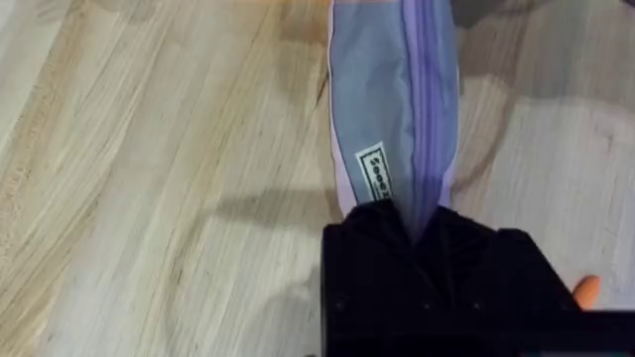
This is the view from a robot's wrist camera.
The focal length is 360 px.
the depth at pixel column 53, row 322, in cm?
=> 26 cm
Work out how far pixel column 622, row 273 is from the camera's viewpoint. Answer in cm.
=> 24 cm
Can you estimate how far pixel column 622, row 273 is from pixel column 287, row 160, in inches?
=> 10 in
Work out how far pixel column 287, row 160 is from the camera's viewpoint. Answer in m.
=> 0.27 m
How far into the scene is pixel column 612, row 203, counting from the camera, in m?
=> 0.25 m
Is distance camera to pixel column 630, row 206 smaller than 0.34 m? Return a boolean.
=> True
